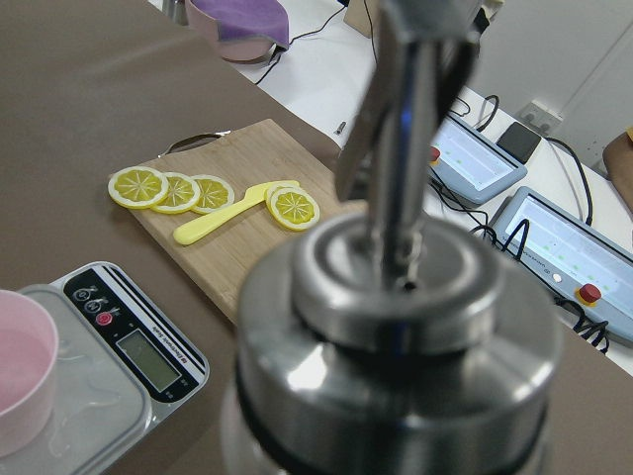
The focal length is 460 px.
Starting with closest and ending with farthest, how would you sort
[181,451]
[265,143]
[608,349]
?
[181,451]
[265,143]
[608,349]

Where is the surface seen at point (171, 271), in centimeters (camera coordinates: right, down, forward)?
(-14.0, 3.4, 43.9)

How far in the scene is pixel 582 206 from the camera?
3.149ft

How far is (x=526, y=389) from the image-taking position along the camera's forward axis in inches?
4.99

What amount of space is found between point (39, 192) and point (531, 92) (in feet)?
7.472

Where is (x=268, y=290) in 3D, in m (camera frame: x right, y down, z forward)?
(-0.017, 0.019, 0.160)

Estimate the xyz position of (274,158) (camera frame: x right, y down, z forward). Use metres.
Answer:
(-0.054, -0.096, 0.568)

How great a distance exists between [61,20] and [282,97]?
382 mm

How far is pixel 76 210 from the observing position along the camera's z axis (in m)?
0.451

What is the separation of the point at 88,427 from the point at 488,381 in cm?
27.6

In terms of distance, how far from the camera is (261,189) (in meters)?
0.516

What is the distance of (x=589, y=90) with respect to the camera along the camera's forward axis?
204.2 cm

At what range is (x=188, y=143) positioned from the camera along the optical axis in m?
0.558

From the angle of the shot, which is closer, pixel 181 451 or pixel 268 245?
pixel 181 451

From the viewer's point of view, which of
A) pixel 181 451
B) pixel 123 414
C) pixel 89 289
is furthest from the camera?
pixel 89 289

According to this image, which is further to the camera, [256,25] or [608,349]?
[256,25]

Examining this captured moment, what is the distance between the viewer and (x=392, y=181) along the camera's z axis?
0.126 m

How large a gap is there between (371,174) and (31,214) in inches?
16.34

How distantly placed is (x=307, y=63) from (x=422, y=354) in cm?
96.8

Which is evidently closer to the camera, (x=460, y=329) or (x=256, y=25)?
(x=460, y=329)

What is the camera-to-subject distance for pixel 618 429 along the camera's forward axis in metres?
0.480

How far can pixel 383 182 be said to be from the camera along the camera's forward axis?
128mm

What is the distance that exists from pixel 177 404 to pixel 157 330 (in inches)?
2.52
